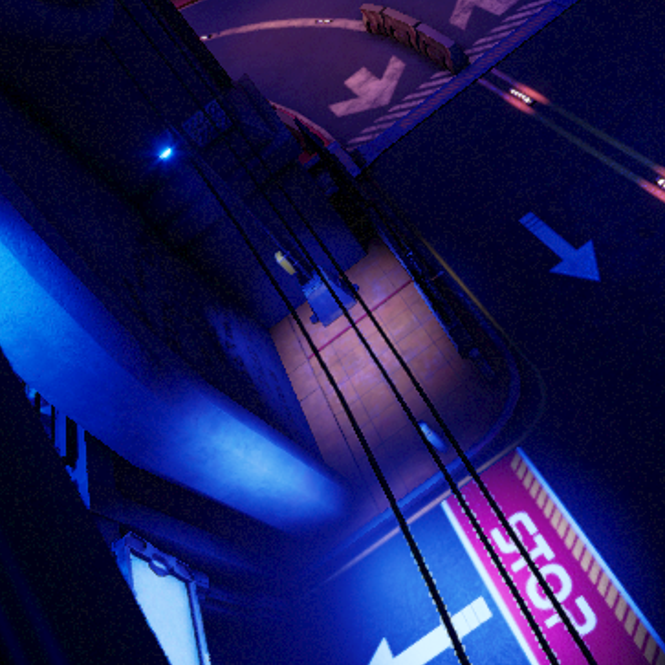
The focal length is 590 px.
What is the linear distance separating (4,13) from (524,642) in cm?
976

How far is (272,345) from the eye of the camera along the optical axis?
51.5 feet

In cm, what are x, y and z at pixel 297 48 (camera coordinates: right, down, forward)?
(-127, -1222, 2672)

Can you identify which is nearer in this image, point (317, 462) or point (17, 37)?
point (17, 37)

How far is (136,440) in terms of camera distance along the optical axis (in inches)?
349

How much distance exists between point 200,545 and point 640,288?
9.46 m

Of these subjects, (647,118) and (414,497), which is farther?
(647,118)

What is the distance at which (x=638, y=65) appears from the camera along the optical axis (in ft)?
47.8

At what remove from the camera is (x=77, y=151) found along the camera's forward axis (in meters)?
12.9

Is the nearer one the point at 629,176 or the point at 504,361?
the point at 504,361

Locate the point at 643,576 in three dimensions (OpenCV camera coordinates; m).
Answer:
(4.81, 3.77, 8.22)

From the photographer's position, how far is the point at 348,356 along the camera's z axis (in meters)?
14.2

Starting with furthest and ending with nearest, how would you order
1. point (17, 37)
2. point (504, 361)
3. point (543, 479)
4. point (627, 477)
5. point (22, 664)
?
point (504, 361), point (543, 479), point (627, 477), point (17, 37), point (22, 664)

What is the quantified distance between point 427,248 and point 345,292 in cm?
243

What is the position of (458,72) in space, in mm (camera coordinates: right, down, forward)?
(4156, -8279, 18858)

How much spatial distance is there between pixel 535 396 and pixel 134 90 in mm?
9898

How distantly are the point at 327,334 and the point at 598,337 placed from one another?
6.73 metres

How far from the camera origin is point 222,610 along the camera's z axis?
1028 cm

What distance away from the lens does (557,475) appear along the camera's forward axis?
389 inches

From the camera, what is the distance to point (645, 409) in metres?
9.61

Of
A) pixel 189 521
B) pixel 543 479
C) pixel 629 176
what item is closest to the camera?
pixel 543 479

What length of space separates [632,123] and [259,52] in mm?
20072

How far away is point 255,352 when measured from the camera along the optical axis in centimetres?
1401
